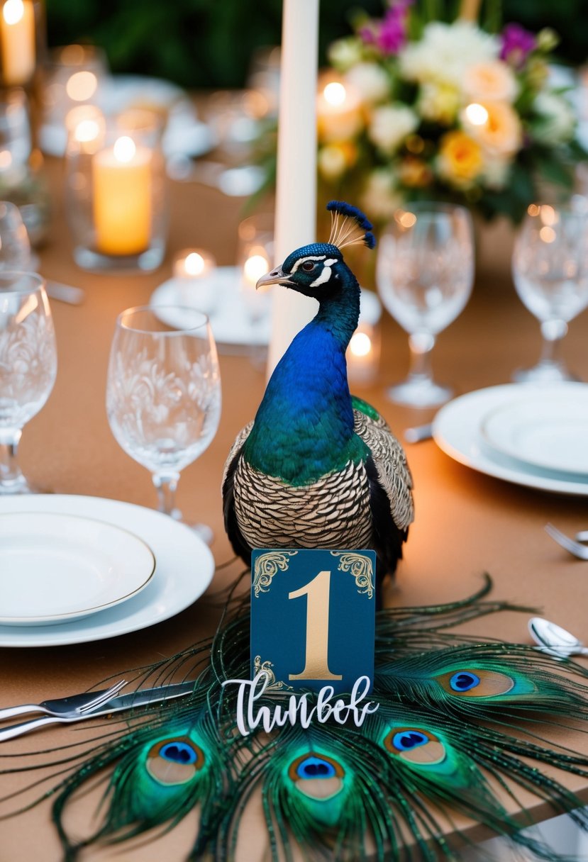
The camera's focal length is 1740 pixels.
Input: is the white dinner plate located at [232, 306] more distant from the lens than the peacock located at [319, 428]
(A) Yes
(B) No
Output: (A)
Input: is pixel [391, 261] more distant from the lens than the table number card located at [313, 617]
(A) Yes
(B) No
Output: (A)
Input: is pixel [189, 621] more distant from the lens than the lit candle located at [123, 198]
(A) No
(B) Yes
Output: (A)
Input: is pixel [487, 534] more distant from the lens than the glass candle holder located at [115, 191]
(A) No
(B) Yes
Output: (A)
Input: Depth estimate for the clear wine glass located at [164, 392], please.
(A) 3.15 m
(B) 0.66 m
(C) 1.44 m
Output: (C)
Input: Let me know the depth of pixel [341, 473].
(A) 1.31 m
(B) 2.49 m
Output: (A)
Input: What's the distance between the peacock located at [319, 428] and the lit candle located at [123, 198]?
(A) 0.82 m
(B) 1.56 m
Output: (A)
